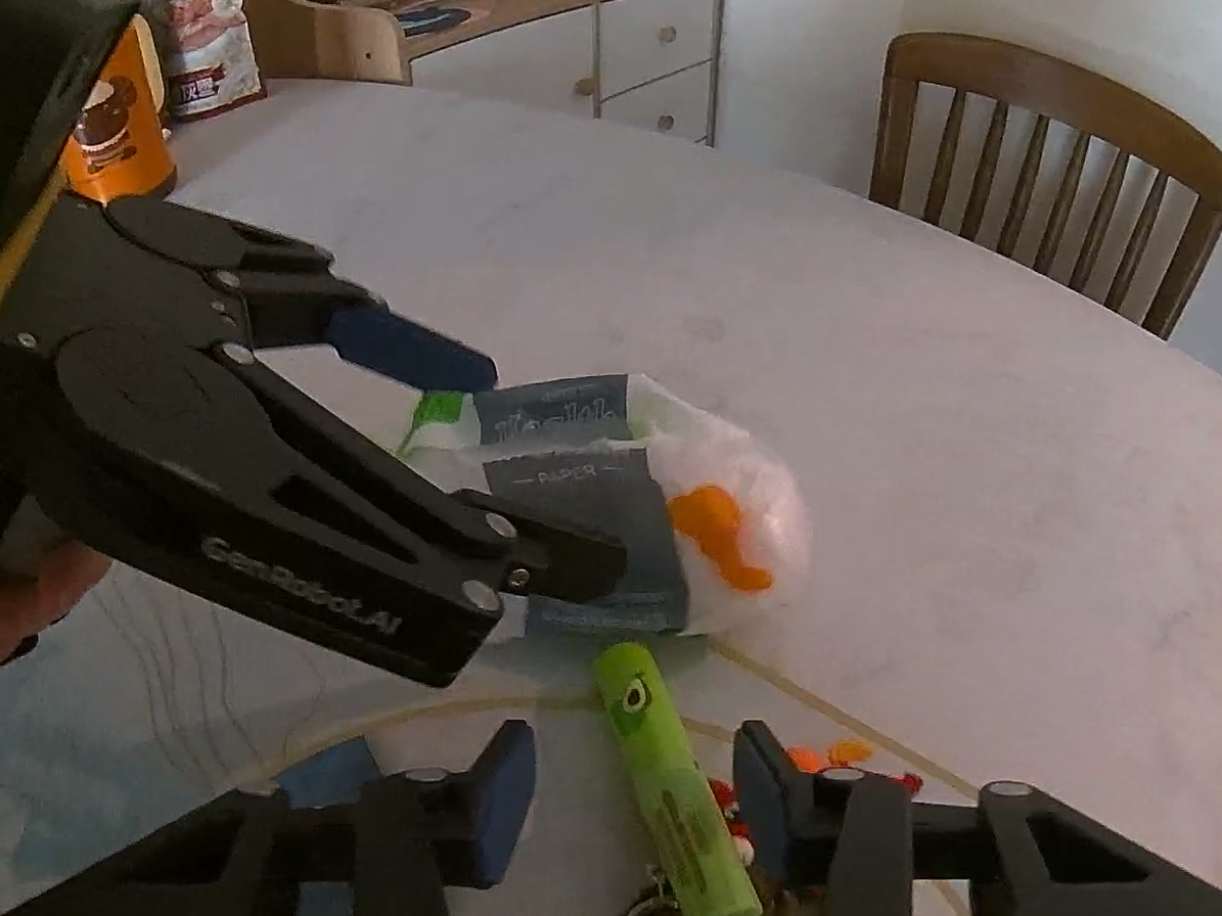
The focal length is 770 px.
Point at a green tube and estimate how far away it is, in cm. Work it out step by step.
Position in the image: (675, 795)
Endpoints: (636, 805), (705, 776)
Size in pixels = sqrt((705 - 636)^2 + (805 - 776)^2) = 75 px
Physical size: about 1.8 cm
Distance from the camera = focal length * physical size / size in pixels = 770 * 1.8 / 75 = 18.5 cm
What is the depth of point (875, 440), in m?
0.28
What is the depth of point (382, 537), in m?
0.12
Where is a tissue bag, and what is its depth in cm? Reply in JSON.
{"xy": [642, 489], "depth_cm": 18.6}
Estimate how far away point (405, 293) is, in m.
0.34
